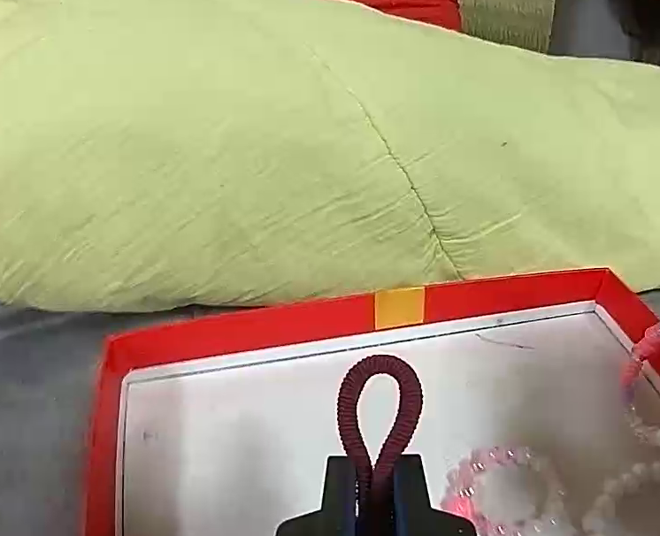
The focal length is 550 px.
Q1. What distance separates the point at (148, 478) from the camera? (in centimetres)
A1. 20.4cm

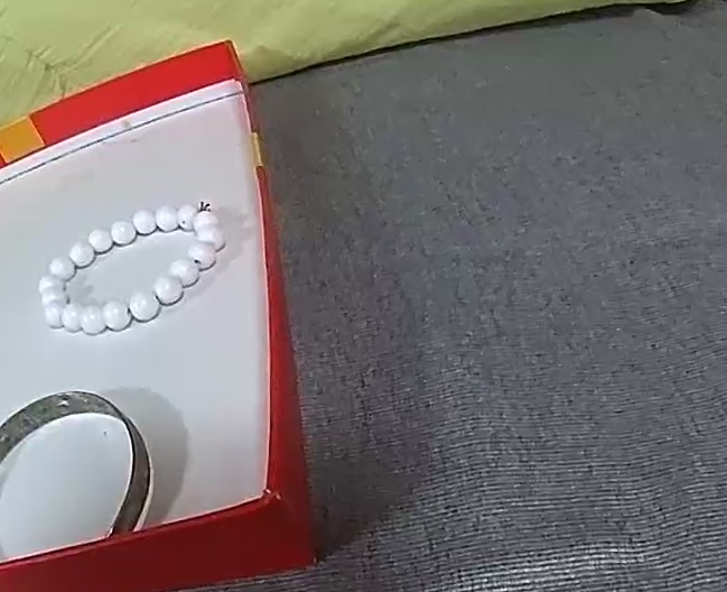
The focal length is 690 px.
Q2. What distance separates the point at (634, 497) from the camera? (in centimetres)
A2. 15.3cm

